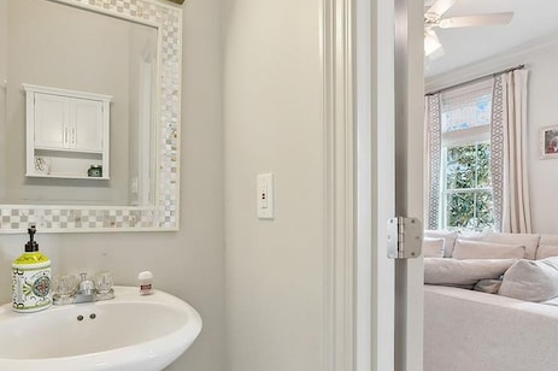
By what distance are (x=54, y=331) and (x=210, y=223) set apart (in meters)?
0.55

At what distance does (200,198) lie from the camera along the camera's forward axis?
1.18 metres

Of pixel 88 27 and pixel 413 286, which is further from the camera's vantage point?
pixel 88 27

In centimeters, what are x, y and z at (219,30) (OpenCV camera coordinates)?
(-22, -55, 127)

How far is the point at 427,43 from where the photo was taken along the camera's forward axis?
2.84 m

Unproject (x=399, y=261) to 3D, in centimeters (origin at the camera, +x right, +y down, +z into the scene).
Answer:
(25, 17, 78)

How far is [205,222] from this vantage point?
1.19 m

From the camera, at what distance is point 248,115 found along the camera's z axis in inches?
42.3

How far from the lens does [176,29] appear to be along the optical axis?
3.81 ft

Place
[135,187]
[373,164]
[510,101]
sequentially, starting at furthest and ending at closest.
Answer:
1. [510,101]
2. [135,187]
3. [373,164]

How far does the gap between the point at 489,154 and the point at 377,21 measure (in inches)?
155

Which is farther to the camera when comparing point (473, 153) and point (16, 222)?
point (473, 153)

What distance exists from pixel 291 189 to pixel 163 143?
0.49 metres

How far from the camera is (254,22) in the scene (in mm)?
1070

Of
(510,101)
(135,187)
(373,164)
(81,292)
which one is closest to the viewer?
(373,164)

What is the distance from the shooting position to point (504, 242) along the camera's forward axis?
347 centimetres

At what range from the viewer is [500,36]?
361cm

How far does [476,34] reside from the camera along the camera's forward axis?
3517mm

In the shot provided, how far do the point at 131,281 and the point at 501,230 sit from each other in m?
3.95

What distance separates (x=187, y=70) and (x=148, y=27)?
0.17 metres

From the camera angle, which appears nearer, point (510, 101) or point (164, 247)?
point (164, 247)

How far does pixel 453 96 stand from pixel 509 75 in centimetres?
62

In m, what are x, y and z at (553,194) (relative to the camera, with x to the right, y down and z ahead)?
(2.56, 0.10, 3.63)
